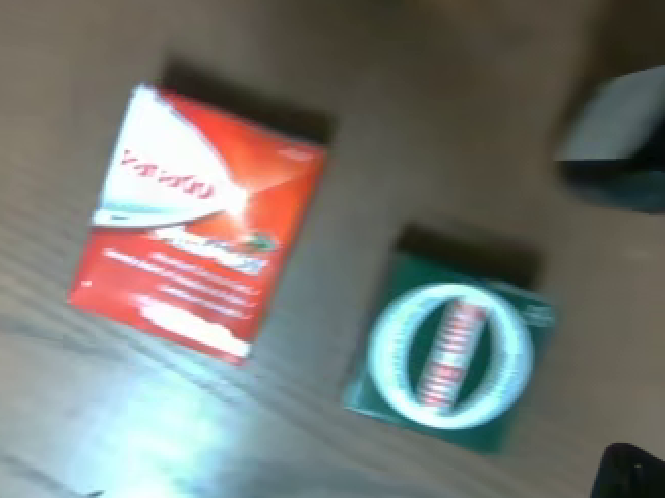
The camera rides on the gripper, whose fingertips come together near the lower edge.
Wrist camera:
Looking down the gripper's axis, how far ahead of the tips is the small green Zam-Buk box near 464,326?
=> roughly 5.4 in
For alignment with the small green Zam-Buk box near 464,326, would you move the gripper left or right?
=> right
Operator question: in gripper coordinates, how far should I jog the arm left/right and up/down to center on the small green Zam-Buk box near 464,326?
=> right by 3.0 in / down by 2.4 in
